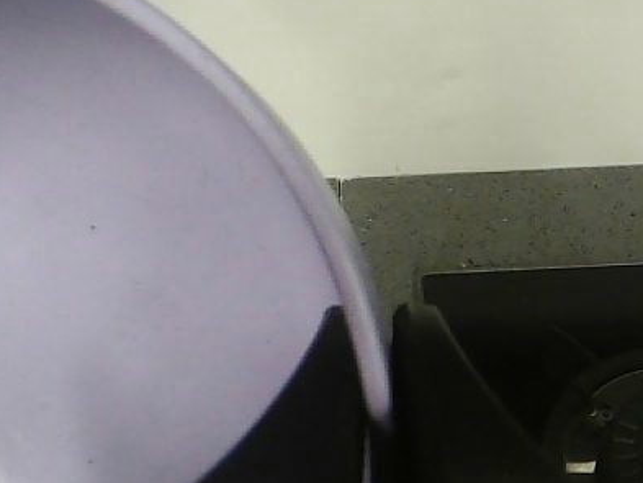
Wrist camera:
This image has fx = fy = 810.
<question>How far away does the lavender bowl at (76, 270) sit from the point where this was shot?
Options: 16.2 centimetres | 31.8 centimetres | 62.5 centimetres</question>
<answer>16.2 centimetres</answer>
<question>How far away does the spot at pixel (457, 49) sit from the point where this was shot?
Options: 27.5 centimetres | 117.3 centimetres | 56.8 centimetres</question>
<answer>56.8 centimetres</answer>
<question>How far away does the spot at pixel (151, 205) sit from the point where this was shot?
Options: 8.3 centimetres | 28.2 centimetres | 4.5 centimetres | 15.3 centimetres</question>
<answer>15.3 centimetres</answer>
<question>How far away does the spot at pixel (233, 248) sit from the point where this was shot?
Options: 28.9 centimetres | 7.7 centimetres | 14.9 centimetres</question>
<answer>14.9 centimetres</answer>
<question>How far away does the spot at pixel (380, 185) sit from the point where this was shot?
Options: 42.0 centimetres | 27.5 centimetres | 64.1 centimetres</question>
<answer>64.1 centimetres</answer>
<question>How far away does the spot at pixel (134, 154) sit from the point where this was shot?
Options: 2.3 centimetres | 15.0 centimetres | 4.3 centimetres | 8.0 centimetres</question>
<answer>15.0 centimetres</answer>
